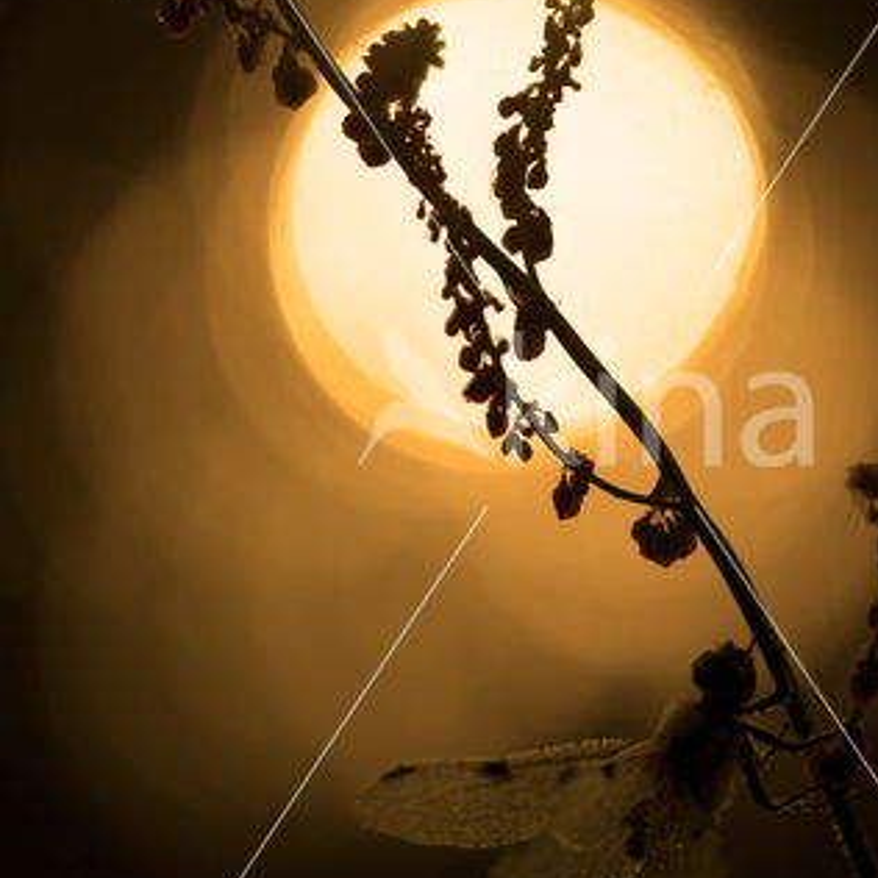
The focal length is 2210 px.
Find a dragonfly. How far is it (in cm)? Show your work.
Position in the image: (604, 821)
Endpoints: (370, 826), (798, 748)
Apparent span = sqrt((798 - 370)^2 + (826 - 748)^2) = 435 px
True span: about 4.2 cm
Depth = focal length * true span / apparent span = 2210 * 4.2 / 435 = 21.3 cm
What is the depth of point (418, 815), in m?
0.214
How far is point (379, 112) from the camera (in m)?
0.188
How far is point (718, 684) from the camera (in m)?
0.211
